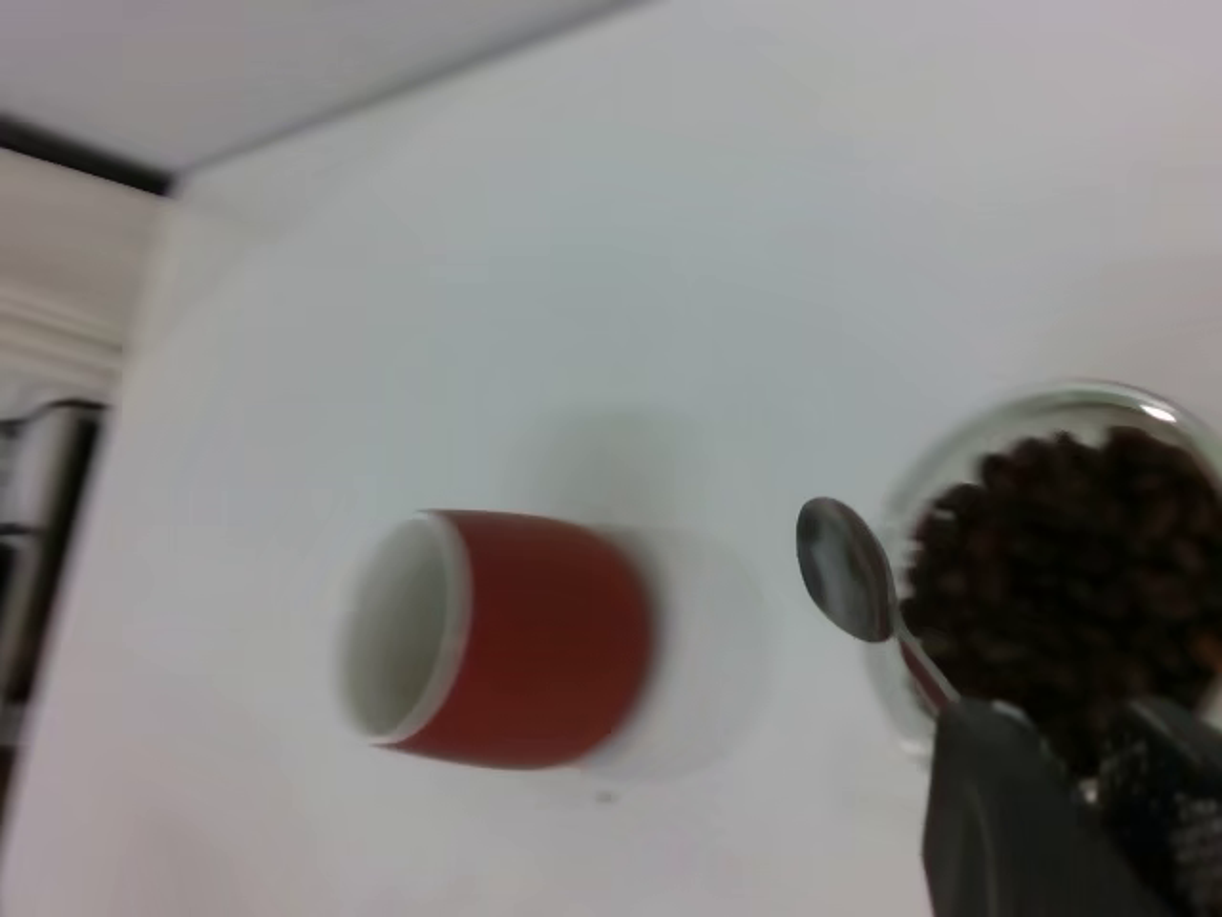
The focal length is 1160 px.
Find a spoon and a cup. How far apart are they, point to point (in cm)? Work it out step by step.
Spoon: pixel (842, 558), depth: about 21.1 cm
Cup: pixel (499, 639), depth: about 36.8 cm
Offset across the image: about 8.5 cm
Depth offset = 36.8 - 21.1 = 15.7 cm
Distance = sqrt(offset across the image^2 + depth offset^2) = sqrt(8.5^2 + 15.7^2) = 17.9 cm
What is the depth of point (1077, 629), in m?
0.238
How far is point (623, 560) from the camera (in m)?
0.434
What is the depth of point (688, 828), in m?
0.390
